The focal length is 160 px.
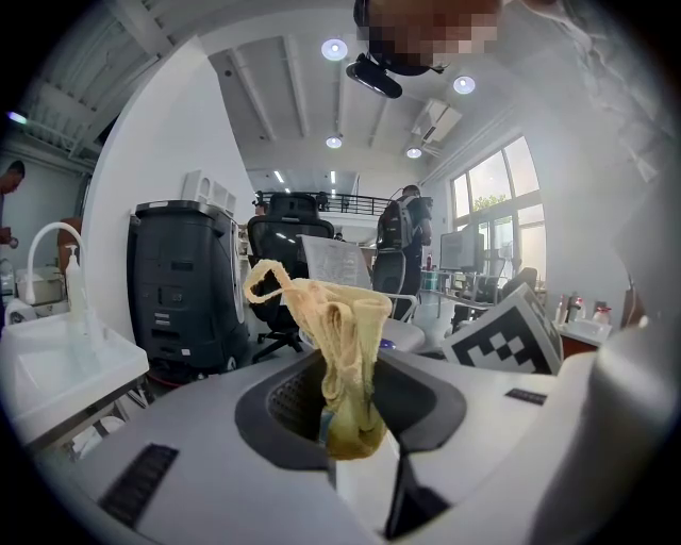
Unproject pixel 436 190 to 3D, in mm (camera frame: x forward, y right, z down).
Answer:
(5231, 3574, -3093)

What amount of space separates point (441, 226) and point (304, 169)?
18.261ft

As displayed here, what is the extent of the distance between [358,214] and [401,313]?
16.915 ft

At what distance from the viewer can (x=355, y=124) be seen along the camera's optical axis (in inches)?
168.50

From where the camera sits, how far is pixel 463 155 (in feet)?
12.016

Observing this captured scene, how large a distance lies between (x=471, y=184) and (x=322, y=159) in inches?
207.79

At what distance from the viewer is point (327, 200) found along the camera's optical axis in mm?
5746

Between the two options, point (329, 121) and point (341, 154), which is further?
point (341, 154)

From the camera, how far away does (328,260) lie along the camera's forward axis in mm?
869

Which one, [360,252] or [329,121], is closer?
[360,252]

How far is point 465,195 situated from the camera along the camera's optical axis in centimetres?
432.1

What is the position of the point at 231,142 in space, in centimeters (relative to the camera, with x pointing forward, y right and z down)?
(204.7, -197.2, -229.4)

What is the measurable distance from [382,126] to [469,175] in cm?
329.8

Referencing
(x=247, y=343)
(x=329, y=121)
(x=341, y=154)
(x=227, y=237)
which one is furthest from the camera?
(x=341, y=154)

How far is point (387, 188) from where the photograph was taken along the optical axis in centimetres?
583.2

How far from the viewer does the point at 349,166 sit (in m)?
5.466

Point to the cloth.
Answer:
(347,350)

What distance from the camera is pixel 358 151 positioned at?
5.184 meters
